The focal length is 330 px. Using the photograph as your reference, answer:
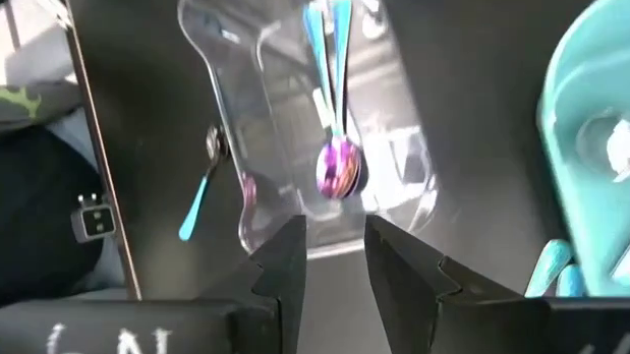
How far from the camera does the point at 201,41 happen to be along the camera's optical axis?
302mm

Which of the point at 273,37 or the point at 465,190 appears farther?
the point at 273,37

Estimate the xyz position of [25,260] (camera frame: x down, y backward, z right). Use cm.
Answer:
(13.2, -50.8, -45.3)

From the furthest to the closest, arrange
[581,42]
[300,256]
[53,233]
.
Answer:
[53,233]
[581,42]
[300,256]

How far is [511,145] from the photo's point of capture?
29.2 centimetres

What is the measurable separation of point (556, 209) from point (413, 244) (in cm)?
27.1

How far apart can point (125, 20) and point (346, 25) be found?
0.336m

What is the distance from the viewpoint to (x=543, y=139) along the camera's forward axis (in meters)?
0.280

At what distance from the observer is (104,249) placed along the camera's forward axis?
597mm

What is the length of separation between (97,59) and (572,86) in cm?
59.5

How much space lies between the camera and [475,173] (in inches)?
11.99

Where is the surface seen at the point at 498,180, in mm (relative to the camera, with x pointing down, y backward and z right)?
(3, -299, 165)

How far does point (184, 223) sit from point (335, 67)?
286mm

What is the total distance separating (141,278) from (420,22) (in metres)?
0.501

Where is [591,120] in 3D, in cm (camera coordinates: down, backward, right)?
(-4.4, -25.7, 21.6)

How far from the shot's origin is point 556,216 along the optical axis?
0.284 m

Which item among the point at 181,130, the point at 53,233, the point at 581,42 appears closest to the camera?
the point at 581,42

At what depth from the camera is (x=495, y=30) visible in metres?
0.288

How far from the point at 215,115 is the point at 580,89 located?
0.371 meters

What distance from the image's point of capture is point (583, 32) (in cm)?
18.1

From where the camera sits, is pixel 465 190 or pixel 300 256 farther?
pixel 465 190

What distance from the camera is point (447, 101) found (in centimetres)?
30.8

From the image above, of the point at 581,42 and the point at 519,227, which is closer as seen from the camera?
the point at 581,42
